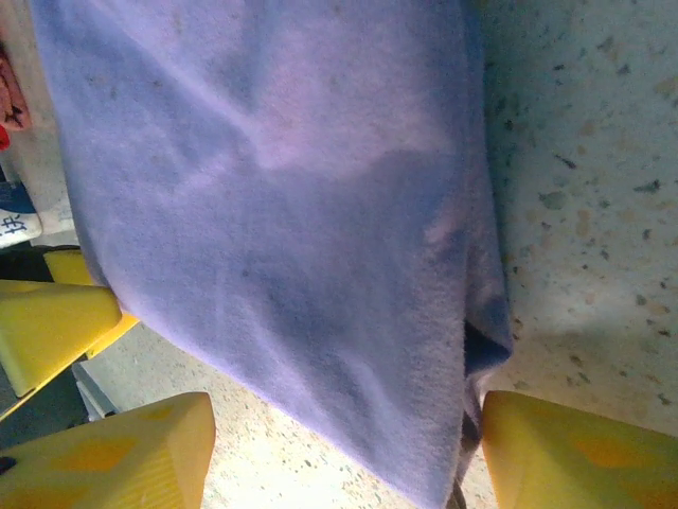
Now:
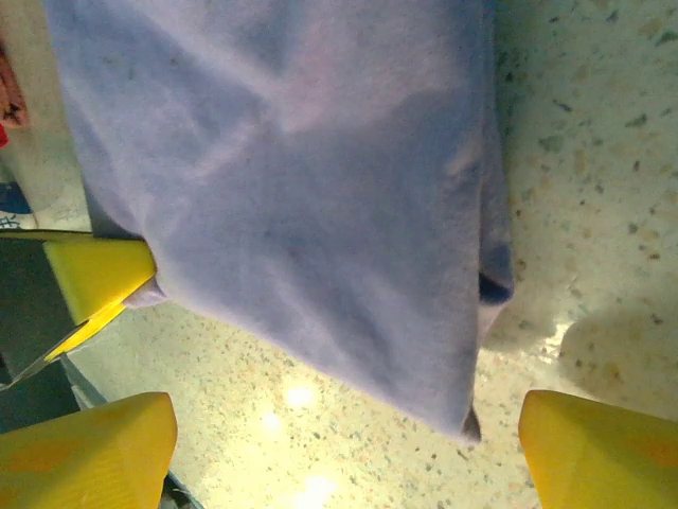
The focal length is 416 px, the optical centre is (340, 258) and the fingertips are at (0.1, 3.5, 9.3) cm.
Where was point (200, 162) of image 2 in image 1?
[178, 190]
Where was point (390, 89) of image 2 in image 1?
[367, 141]
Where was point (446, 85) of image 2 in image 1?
[427, 143]
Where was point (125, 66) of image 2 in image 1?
[107, 84]
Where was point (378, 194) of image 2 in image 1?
[358, 246]
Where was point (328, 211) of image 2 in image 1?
[309, 256]
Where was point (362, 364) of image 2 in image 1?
[341, 423]
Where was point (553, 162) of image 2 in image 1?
[554, 220]
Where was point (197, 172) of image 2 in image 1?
[174, 200]
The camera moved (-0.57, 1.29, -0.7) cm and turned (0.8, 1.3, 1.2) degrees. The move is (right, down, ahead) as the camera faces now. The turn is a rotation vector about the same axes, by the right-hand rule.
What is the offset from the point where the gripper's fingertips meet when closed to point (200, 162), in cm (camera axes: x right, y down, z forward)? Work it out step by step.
Match in image 1: (178, 190)
Lens distortion: small
Corrected for the turn = (178, 190) rotated by (-0.8, -1.3, -1.2) degrees = (166, 199)
Disparity in y = 199 - 162 = 37 px
Pixels from centre = 199 - 258 = -59 px
Depth = (focal length × move down - pixels from centre × move ahead) / disparity = (416 × 1.29 - (-59) × (-0.7)) / 37 = (536.64 - 41.3) / 37 = 495.34 / 37 = 13.4 cm
Right of the camera = (x - centre x) × depth / focal length = (200 - 340) × 13.4 / 416 = -4.5 cm
Down from the camera = (y - centre y) × depth / focal length = (162 - 258) × 13.4 / 416 = -3.1 cm
Offset = (right, down, depth) - fingertips = (-4.5, -3.1, 13.4) - (0.1, 3.5, 9.3) = (-4.6, -6.6, 4.1) cm
Would closing now pinch that exact spot? no
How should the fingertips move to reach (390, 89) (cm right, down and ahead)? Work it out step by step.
Match in image 1: (367, 141)
Lens distortion: small
Corrected for the turn = (367, 141) rotated by (-0.8, -1.3, -1.2) degrees = (355, 147)
Disparity in y = 147 - 89 = 58 px
Pixels from centre = 147 - 258 = -111 px
Depth = (focal length × move down - pixels from centre × move ahead) / disparity = (416 × 1.29 - (-111) × (-0.7)) / 58 = (536.64 - 77.7) / 58 = 458.94 / 58 = 7.9 cm
Right of the camera = (x - centre x) × depth / focal length = (390 - 340) × 7.9 / 416 = 0.9 cm
Down from the camera = (y - centre y) × depth / focal length = (89 - 258) × 7.9 / 416 = -3.2 cm
Offset = (right, down, depth) - fingertips = (0.9, -3.2, 7.9) - (0.1, 3.5, 9.3) = (0.8, -6.7, -1.4) cm
Would closing now pinch that exact spot? no
